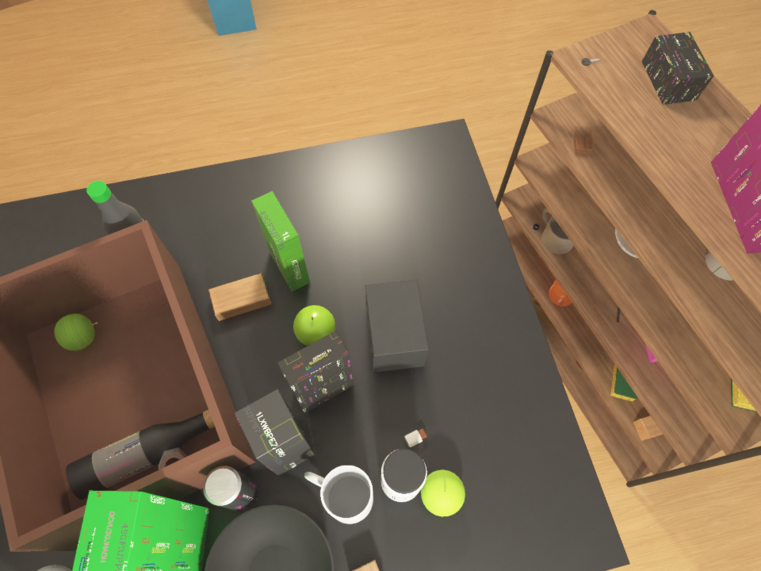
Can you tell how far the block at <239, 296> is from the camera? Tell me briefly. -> 103.9 cm.
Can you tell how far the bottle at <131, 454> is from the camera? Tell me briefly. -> 89.3 cm.
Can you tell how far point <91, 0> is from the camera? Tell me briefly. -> 252.3 cm.
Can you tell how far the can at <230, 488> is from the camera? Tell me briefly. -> 80.5 cm.
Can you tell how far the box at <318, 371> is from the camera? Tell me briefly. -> 83.3 cm.
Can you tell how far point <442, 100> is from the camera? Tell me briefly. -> 230.1 cm.
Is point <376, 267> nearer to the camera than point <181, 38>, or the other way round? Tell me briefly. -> Going with point <376, 267>.
